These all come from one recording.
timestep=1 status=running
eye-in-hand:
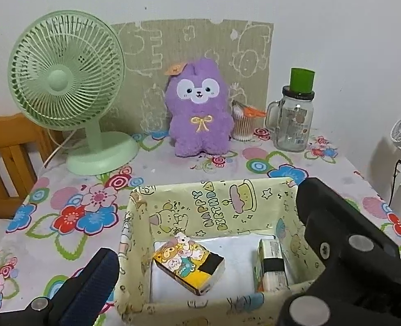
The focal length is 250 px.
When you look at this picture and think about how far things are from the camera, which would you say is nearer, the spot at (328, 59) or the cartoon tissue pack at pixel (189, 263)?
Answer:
the cartoon tissue pack at pixel (189, 263)
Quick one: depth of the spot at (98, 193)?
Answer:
435 mm or so.
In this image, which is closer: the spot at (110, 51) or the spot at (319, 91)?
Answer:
The nearer one is the spot at (110, 51).
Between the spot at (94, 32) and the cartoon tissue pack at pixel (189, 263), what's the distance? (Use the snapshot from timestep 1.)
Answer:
Roughly 356 mm in a straight line.
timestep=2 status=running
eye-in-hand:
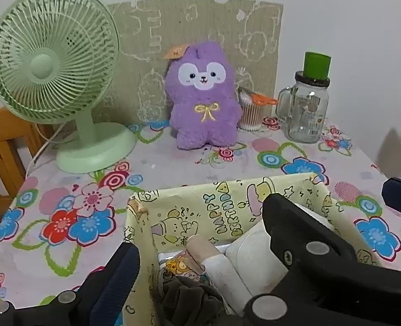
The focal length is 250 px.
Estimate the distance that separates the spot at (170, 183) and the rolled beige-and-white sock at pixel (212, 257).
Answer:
roughly 192 mm
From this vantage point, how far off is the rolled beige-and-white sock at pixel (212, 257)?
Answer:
It's roughly 222 mm from the lens.
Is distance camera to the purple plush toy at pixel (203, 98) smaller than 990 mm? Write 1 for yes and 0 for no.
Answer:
1
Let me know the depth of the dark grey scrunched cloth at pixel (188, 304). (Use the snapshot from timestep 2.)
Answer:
Approximately 176 mm.
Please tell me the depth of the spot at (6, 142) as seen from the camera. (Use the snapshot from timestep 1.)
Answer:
Estimated at 579 mm.
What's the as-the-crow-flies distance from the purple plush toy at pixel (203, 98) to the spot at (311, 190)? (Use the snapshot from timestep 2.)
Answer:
Around 274 mm, point to point.
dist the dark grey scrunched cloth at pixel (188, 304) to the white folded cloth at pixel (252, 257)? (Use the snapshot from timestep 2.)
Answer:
Roughly 70 mm in a straight line.
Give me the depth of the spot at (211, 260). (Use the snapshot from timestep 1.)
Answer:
It's roughly 271 mm from the lens.
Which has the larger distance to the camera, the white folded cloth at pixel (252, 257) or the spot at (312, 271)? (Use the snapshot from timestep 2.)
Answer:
I think the white folded cloth at pixel (252, 257).
